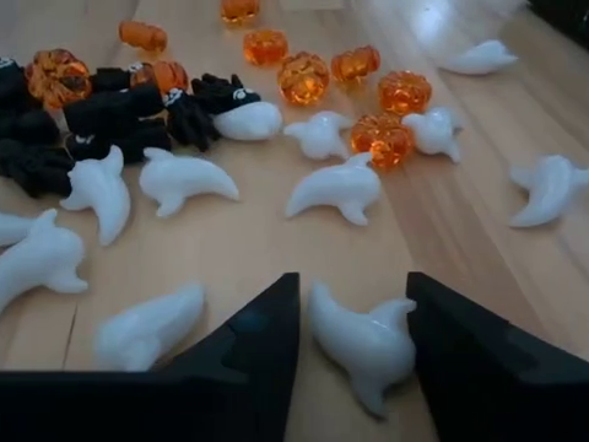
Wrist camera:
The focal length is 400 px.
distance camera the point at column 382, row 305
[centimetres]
10.6 cm
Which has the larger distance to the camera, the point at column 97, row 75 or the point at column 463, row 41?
the point at column 463, row 41
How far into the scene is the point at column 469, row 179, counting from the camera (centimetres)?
15.1 cm
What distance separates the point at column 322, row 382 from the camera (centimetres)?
9.4 cm
